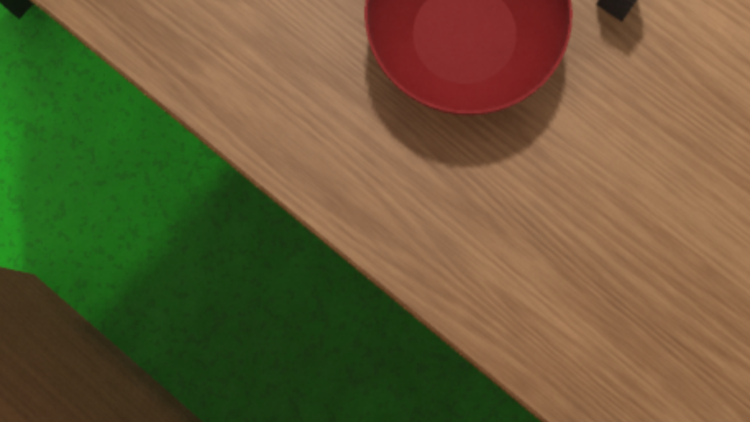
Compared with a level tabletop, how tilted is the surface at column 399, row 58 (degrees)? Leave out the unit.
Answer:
45
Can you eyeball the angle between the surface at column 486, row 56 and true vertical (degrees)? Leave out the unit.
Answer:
90
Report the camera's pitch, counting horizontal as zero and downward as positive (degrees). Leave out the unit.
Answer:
82
